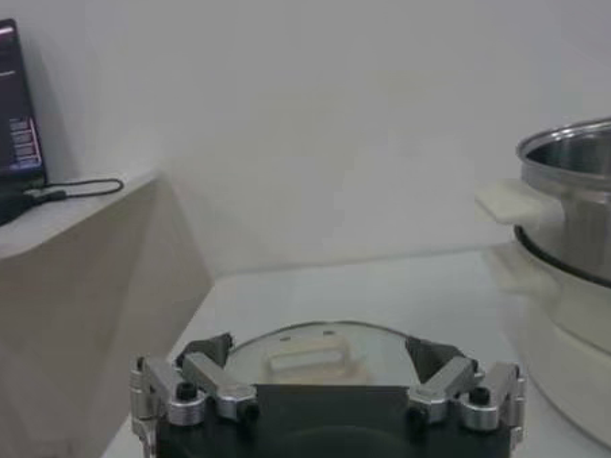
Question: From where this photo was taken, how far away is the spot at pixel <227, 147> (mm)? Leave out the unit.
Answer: 710

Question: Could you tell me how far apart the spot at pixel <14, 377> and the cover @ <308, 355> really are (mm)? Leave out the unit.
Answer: 820

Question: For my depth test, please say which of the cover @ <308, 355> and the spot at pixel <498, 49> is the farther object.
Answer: spot at pixel <498, 49>

